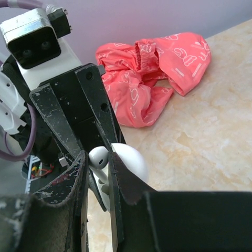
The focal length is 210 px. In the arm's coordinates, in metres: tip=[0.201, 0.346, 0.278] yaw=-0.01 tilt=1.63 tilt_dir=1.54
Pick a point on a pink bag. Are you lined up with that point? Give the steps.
Pink bag: pixel (164, 68)
Going straight down, the gripper lands at: (101, 155)
Gap right in the picture ≈ 0.090 m
Gap up in the picture ≈ 0.366 m
Picture right, in the arm's axes = (cos(yaw), sin(yaw)) = (cos(-0.01), sin(-0.01)) = (1.000, -0.010)
Picture up, in the arm's axes = (-sin(yaw), cos(yaw)) = (0.010, 1.000)
Move = gap right * picture right + gap up * picture up = 0.090 * (1.000, -0.010) + 0.366 * (0.010, 1.000) = (0.094, 0.365) m
Target = tip + move = (0.201, 0.346) + (0.094, 0.365) = (0.295, 0.711) m
Distance to move = sqrt(0.094^2 + 0.365^2) = 0.377 m
Lined up (within 0.02 m)? 0.377 >= 0.02, so no
